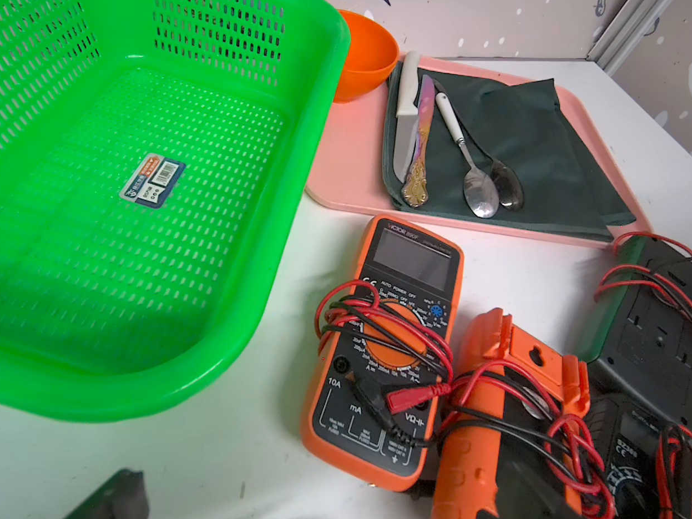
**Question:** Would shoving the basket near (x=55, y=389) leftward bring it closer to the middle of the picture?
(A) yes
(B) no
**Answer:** B

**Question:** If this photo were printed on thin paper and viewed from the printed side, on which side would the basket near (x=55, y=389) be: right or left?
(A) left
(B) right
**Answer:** A

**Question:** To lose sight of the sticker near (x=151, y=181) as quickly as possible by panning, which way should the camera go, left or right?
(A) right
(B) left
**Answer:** A

